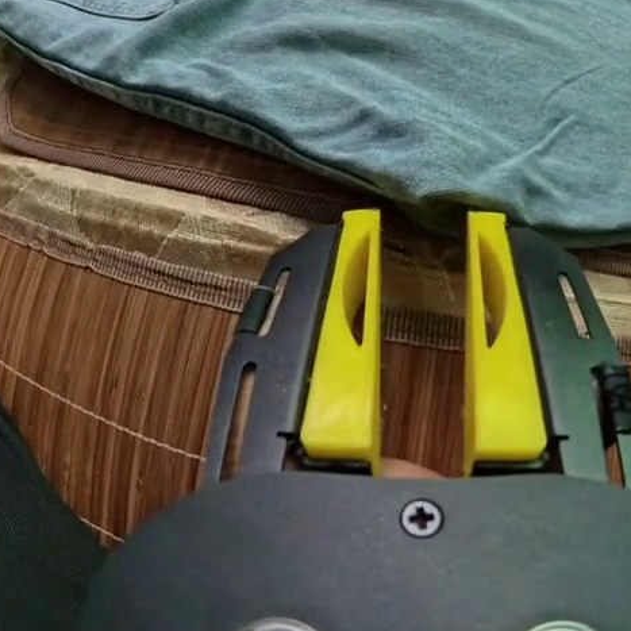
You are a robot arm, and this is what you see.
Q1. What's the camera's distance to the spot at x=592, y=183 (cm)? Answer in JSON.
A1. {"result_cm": 17.3}

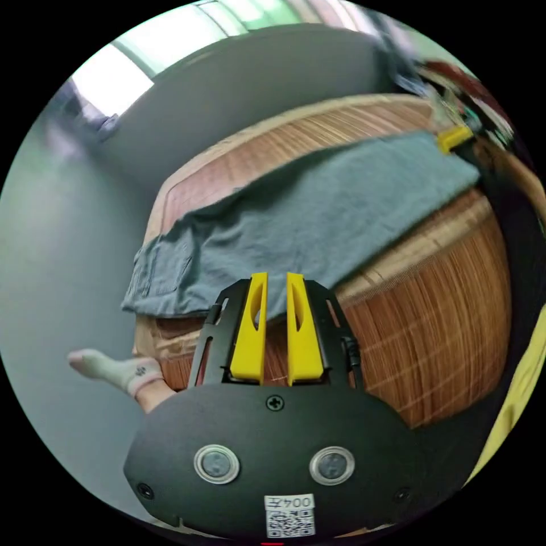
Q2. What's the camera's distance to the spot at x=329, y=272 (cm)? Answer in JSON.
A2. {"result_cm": 25.1}

